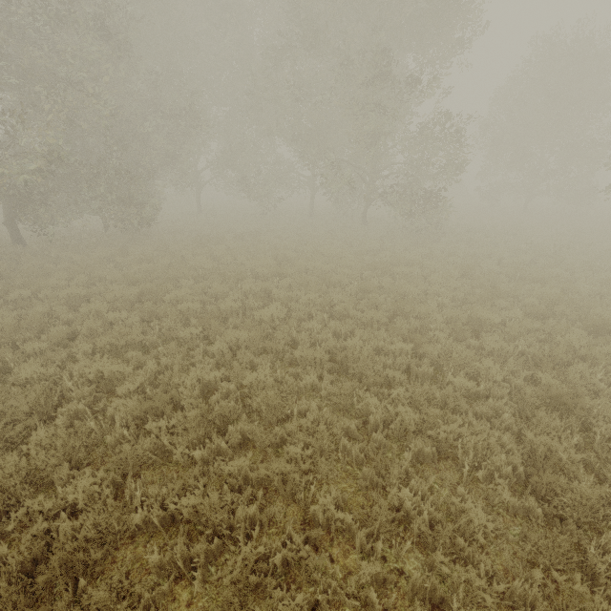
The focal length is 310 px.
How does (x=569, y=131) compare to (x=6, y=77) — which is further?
(x=569, y=131)

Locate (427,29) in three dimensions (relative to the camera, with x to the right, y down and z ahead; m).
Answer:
(5.74, -13.04, 14.41)

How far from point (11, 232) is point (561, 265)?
82.4 ft

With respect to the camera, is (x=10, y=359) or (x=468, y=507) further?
(x=10, y=359)

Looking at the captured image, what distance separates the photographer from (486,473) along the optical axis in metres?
4.20

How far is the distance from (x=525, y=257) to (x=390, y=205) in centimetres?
783

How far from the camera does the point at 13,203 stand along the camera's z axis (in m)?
15.0

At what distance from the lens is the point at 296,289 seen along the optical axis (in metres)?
10.5

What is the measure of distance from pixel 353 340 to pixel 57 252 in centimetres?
1562

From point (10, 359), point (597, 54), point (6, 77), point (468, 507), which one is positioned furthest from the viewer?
point (597, 54)

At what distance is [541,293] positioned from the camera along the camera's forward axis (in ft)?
31.4

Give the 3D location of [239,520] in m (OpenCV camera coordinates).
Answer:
(-0.78, 2.54, 3.61)

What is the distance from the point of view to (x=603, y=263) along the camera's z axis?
1267 centimetres

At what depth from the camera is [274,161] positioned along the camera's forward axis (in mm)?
26422

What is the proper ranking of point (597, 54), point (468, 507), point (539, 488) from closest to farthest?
point (468, 507), point (539, 488), point (597, 54)

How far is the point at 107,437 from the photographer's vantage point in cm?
463

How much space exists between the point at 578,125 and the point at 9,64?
31471mm

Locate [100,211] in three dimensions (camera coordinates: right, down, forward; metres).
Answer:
(-11.01, -5.05, 16.42)

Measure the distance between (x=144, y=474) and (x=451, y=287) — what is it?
9.96 metres

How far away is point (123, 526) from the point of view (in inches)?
141

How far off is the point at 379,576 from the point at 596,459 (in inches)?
138

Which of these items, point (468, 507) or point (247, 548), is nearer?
point (247, 548)

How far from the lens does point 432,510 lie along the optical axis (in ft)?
12.0
